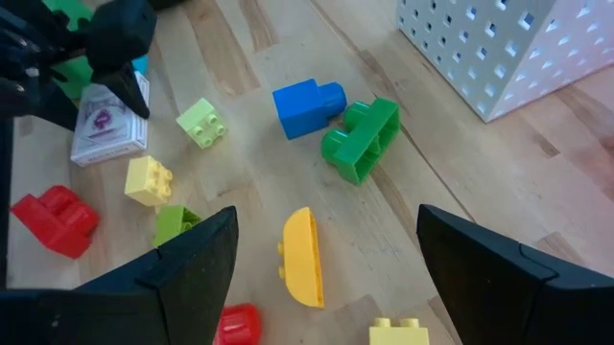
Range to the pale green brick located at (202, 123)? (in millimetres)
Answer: 271
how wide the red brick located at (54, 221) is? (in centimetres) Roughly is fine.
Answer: 6
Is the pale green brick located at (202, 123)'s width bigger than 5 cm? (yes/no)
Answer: No
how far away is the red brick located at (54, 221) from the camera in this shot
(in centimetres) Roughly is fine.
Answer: 25
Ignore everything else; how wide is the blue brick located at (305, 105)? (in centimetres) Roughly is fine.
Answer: 6
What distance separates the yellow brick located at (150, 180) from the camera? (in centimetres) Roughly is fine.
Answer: 25
